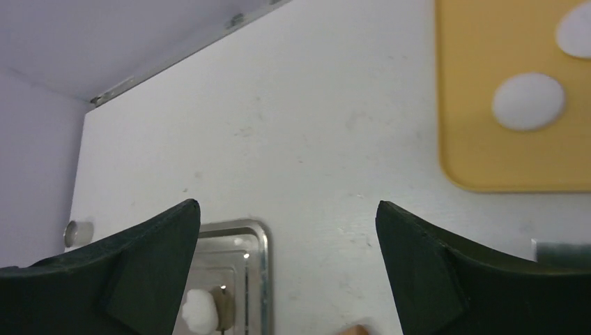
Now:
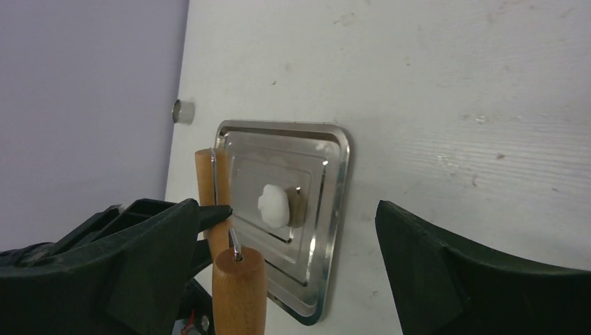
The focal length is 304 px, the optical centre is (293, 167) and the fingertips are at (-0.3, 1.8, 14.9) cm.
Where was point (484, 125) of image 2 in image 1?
[364, 199]
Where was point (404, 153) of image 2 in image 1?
[313, 231]
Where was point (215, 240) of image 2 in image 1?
out of view
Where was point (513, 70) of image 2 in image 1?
[372, 158]
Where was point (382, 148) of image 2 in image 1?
[295, 231]
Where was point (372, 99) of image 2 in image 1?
[278, 192]
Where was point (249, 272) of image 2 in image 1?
out of view
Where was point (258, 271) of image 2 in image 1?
out of view
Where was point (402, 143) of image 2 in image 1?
[309, 224]
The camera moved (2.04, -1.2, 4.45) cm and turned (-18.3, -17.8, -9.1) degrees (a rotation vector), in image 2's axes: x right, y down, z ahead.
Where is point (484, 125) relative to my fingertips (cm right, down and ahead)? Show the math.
In image 1: (364, 199)
Lens distortion: small
Corrected for the turn = (364, 199) rotated by (18.3, 17.8, 9.1) degrees = (478, 119)
Shift in x = 478 - 484 = -6 px, too small to triangulate
Estimated depth ≈ 25.9 cm
Right of the camera ≈ 16.5 cm
Down from the camera ≈ -3.6 cm
Offset = (right, down, depth) - fingertips = (16.5, -3.6, 25.9) - (-0.3, 1.8, 14.9) = (16.8, -5.4, 11.0) cm
Between the fingers? no
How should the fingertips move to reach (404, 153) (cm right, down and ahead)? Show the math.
In image 1: (313, 231)
Lens distortion: small
Corrected for the turn = (313, 231) rotated by (18.3, 17.8, 9.1) degrees = (409, 144)
Shift in y = 144 - 153 = -9 px, too small to triangulate
Estimated depth ≈ 31.4 cm
Right of the camera = (x - centre x) · depth / focal length = (404 - 293) · 31.4 / 304 = 11.5 cm
Down from the camera = (y - centre y) · depth / focal length = (153 - 167) · 31.4 / 304 = -1.4 cm
Offset = (right, down, depth) - fingertips = (11.5, -1.4, 31.4) - (-0.3, 1.8, 14.9) = (11.8, -3.2, 16.5) cm
Between the fingers? no
